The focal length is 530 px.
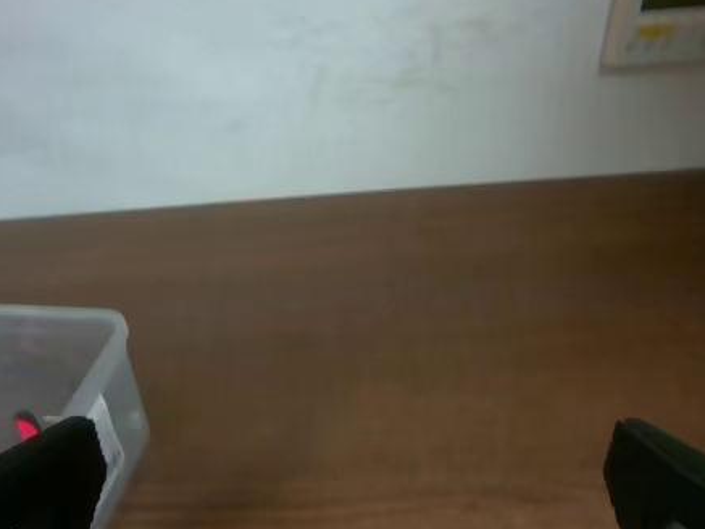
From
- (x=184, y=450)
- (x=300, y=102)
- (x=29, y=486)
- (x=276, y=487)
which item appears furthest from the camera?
(x=300, y=102)

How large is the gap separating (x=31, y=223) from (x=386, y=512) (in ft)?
1.834

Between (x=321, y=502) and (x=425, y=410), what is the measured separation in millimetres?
99

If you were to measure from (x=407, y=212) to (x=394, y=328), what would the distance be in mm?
202

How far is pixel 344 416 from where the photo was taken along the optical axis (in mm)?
380

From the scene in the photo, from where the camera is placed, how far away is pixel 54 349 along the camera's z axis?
34.8cm

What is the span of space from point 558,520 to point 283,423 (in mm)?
188

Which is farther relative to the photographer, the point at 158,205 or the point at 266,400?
the point at 158,205

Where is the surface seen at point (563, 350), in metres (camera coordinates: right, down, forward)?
(0.170, 0.069, 0.422)

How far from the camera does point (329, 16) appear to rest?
540mm

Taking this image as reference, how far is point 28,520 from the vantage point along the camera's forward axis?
0.076 meters

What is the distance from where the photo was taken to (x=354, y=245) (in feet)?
1.842

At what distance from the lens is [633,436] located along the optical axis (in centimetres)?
8.8

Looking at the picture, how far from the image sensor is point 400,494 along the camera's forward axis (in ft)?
1.077

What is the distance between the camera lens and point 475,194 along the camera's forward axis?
645mm

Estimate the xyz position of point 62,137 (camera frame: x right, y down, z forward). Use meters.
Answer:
(-0.335, -0.146, 0.597)

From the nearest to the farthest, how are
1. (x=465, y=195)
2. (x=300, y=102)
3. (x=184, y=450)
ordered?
(x=184, y=450)
(x=300, y=102)
(x=465, y=195)

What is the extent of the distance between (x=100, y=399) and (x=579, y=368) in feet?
1.104

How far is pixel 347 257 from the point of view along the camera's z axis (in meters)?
0.545

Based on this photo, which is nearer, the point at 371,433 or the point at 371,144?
the point at 371,433

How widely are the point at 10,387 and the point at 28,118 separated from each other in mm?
342

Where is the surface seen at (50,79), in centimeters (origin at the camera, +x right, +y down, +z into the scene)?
(-32.7, -20.1, 55.9)

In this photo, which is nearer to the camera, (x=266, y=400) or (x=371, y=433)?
(x=371, y=433)
